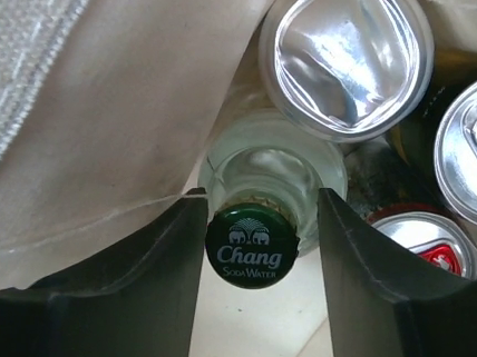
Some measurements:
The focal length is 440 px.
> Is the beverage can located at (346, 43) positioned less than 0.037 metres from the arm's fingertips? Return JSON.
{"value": false}
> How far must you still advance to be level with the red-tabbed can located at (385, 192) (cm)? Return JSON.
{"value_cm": 1.8}
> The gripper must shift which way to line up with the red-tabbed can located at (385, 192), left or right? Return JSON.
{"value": "right"}
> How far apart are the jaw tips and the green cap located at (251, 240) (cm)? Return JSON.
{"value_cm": 2.6}
